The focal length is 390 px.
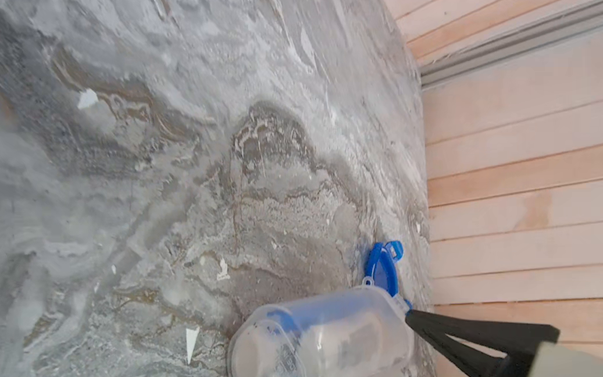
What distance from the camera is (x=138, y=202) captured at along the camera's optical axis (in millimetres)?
210

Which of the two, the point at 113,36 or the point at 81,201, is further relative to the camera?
the point at 113,36

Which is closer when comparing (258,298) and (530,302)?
(258,298)

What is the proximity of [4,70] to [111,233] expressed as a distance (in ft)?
0.25

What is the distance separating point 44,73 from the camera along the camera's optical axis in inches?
7.25

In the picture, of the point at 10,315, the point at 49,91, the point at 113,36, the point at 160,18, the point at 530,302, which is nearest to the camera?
the point at 10,315

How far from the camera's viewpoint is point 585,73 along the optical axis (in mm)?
707

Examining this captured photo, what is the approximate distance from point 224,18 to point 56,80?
0.14 metres

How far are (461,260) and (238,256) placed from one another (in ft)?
1.94

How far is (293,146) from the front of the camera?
353 millimetres

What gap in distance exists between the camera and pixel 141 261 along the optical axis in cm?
20.3

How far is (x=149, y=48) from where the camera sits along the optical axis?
23.9cm

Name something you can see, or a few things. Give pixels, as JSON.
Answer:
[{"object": "clear plastic jar", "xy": [321, 369]}]

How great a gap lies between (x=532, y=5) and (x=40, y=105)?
782mm

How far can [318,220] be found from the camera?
368 millimetres

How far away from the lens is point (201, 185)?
0.25 m

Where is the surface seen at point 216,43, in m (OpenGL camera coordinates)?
(-0.060, 0.092, -0.288)

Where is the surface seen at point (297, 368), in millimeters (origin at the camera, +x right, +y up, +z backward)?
(-3, -106, -233)
